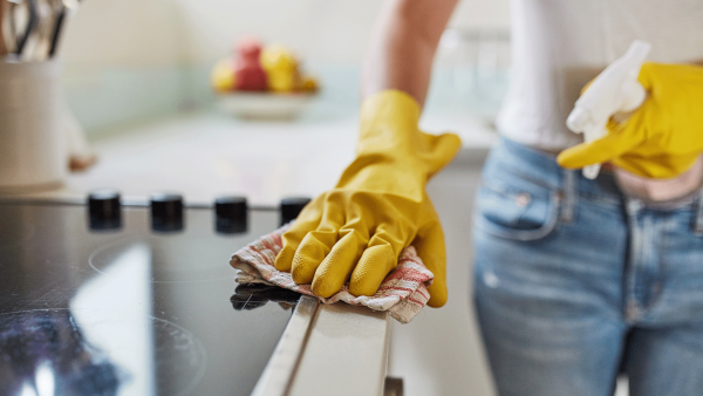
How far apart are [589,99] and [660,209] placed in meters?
0.27

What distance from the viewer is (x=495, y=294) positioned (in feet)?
2.73

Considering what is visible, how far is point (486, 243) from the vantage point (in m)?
0.85

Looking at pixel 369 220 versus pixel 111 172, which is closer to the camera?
pixel 369 220

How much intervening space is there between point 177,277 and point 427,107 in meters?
1.48

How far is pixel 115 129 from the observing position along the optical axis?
1490 mm

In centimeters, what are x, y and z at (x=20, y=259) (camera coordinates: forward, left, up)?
(52, 31, -6)

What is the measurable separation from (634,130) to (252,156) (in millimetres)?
756

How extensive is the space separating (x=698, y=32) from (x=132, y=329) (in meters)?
0.73

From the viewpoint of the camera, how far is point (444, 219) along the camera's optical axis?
113 centimetres

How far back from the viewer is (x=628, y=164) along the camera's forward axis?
646mm

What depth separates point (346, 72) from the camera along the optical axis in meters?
1.86

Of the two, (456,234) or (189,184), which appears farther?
(456,234)

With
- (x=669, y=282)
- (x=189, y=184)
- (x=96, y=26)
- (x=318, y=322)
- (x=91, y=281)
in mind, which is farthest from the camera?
(x=96, y=26)

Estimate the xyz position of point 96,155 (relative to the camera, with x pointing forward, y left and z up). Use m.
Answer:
(1.08, 0.49, 0.08)

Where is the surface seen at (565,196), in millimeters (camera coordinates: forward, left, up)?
(761, -293, 2)

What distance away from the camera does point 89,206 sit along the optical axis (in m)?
0.67

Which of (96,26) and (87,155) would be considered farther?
(96,26)

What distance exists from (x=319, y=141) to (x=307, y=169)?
350 millimetres

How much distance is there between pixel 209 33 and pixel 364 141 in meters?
1.48

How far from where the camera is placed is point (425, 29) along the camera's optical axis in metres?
0.75

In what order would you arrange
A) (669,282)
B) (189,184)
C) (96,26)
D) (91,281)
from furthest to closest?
(96,26), (189,184), (669,282), (91,281)

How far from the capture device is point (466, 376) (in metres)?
1.13
